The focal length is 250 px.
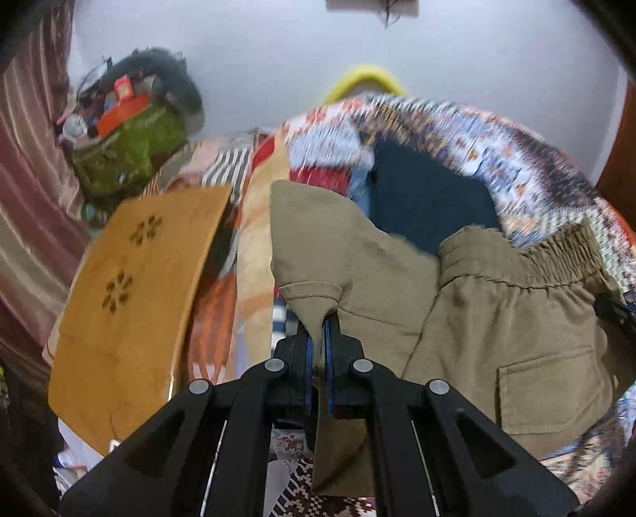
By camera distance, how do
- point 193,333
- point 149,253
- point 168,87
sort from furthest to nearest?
1. point 168,87
2. point 149,253
3. point 193,333

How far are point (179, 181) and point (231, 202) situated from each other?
190mm

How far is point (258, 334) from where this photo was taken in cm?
23.2

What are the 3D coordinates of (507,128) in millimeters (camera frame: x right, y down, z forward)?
(433, -292, 377)

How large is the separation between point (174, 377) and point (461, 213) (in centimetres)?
38.2

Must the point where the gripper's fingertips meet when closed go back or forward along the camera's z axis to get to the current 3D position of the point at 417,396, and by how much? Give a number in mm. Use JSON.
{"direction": "back", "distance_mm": 70}

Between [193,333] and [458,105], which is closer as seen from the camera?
[193,333]

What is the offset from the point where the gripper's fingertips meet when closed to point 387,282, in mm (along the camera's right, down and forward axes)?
(41, -19, 9)

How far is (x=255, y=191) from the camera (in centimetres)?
37.8

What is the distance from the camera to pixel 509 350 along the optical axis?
0.362ft

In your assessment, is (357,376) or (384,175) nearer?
(357,376)

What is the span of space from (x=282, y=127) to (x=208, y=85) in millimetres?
944

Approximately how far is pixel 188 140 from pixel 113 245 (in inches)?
43.96

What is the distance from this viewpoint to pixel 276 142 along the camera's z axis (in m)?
0.426

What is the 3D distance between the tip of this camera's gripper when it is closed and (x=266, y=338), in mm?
117

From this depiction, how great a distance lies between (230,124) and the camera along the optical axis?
1.135 meters

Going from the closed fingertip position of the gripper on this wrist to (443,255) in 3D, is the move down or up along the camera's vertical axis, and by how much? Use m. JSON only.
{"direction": "up", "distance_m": 0.035}

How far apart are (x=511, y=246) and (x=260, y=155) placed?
1.433ft

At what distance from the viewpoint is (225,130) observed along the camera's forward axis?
1.160 m

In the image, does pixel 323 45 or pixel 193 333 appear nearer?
pixel 193 333

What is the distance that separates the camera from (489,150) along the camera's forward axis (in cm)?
35.6

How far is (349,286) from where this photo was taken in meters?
0.124

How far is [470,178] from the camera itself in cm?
26.6

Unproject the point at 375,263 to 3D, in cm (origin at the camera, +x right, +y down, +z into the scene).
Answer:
(3.2, 0.5, 14.0)

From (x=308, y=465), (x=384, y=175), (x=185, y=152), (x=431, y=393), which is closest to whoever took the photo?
(x=431, y=393)

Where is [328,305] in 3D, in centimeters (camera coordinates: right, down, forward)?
(0.4, 2.2, 10.6)

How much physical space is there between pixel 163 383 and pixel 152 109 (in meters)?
1.193
